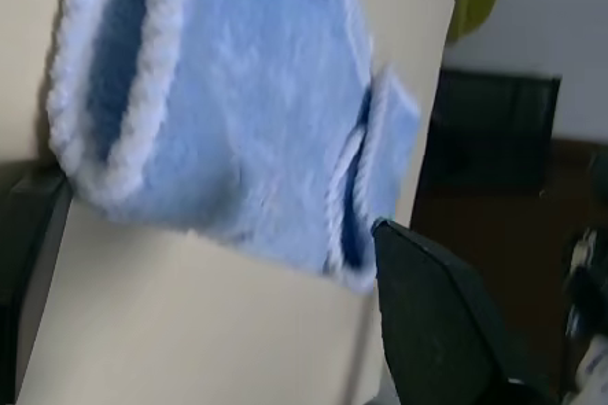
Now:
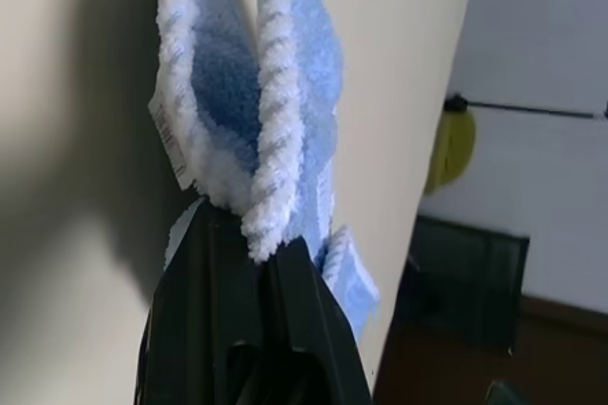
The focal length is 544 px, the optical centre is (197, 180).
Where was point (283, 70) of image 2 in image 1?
moved
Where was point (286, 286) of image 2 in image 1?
on the gripper
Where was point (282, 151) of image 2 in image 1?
moved
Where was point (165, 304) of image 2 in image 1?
on the gripper
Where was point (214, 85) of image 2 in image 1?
moved
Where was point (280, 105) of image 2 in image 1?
moved
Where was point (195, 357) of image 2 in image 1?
on the gripper
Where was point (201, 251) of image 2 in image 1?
on the gripper
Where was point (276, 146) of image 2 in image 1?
moved
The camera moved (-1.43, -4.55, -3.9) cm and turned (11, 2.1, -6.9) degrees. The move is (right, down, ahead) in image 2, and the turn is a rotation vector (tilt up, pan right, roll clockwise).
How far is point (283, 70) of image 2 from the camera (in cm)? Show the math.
Same point in image 1: it moved, so can't triangulate
Estimated depth ≈ 11.5 cm
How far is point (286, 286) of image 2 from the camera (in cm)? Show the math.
Same point in image 1: it moves with the camera, so can't triangulate
Estimated depth ≈ 9.2 cm
